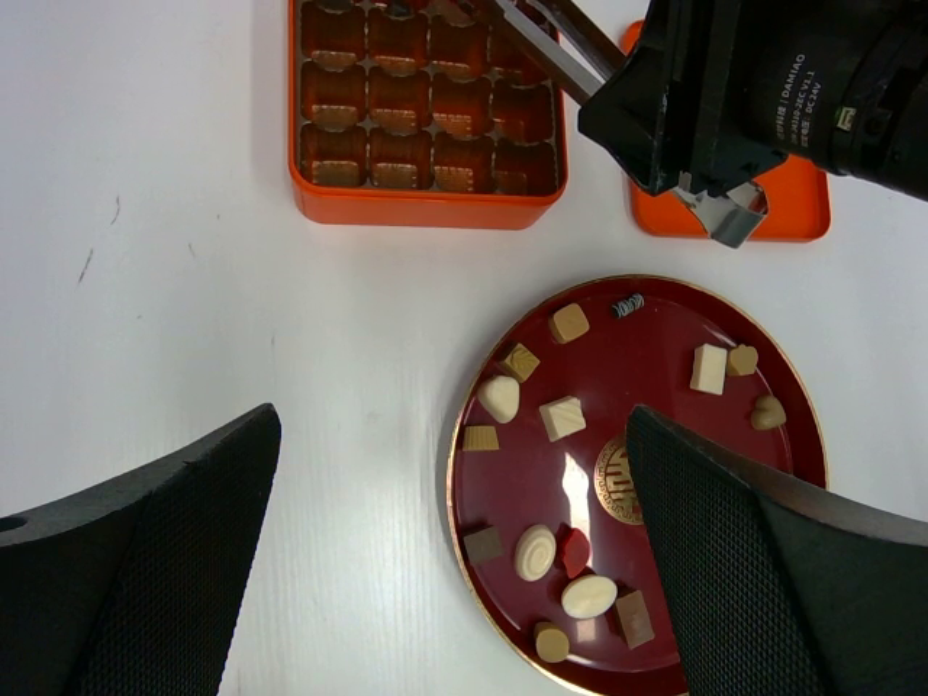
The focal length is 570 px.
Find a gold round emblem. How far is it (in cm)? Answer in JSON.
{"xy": [616, 493], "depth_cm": 42.2}
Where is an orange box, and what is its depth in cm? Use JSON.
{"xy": [358, 148], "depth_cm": 39.3}
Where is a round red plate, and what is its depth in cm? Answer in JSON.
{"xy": [630, 361], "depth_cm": 43.7}
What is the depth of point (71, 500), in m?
0.087
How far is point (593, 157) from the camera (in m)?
0.456
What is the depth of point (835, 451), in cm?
47.3
